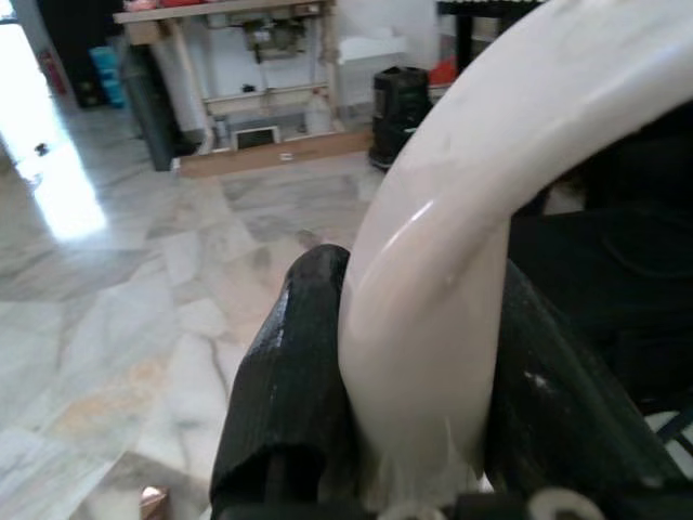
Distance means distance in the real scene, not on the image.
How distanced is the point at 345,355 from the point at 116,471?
0.944m

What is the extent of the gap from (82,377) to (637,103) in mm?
1188

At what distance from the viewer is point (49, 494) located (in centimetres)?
78.9

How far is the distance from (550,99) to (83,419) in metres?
1.088

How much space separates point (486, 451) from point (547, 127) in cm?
5.0

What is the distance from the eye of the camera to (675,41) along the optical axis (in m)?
0.055

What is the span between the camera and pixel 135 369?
39.85 inches

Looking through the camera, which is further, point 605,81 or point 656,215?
point 656,215

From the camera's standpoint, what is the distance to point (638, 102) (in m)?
0.063

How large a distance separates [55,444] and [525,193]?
1073 millimetres

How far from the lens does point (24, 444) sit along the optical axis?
0.875 metres

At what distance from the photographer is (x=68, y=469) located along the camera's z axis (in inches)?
32.39

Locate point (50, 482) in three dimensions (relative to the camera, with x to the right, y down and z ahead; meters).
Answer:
(-0.550, 0.422, 0.807)

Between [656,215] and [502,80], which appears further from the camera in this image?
[656,215]

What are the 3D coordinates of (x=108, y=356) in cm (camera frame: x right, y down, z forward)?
(-58.0, 24.9, 105.6)

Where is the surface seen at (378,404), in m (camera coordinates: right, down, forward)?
(0.004, 0.021, 0.062)

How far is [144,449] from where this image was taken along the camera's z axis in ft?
2.753

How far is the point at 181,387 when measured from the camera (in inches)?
37.62

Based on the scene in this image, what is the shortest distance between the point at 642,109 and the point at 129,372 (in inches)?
44.50

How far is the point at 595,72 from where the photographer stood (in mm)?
61

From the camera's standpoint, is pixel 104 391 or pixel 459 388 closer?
pixel 459 388
